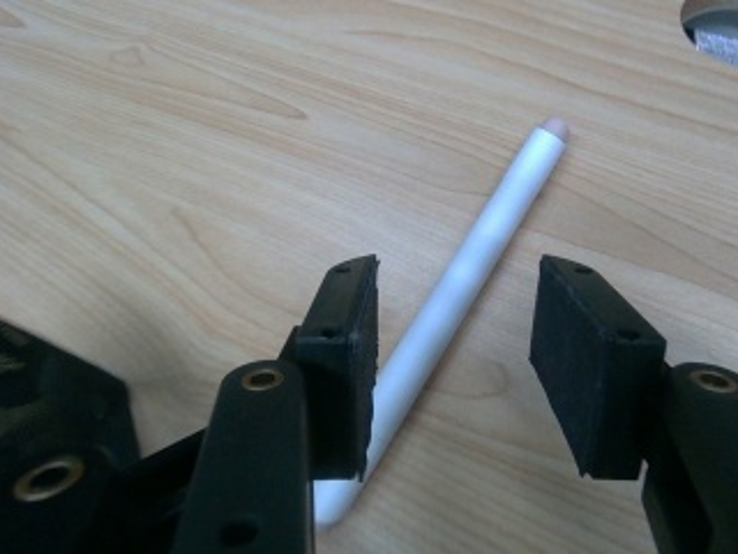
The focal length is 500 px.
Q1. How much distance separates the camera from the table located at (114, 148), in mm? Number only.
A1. 219

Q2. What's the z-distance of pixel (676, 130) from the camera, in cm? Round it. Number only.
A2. 16

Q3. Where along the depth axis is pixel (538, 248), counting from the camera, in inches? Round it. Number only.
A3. 6

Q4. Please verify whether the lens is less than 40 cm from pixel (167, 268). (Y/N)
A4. Y.

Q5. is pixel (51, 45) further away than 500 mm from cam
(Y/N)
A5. N.

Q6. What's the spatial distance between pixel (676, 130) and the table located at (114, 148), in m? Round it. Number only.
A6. 0.22

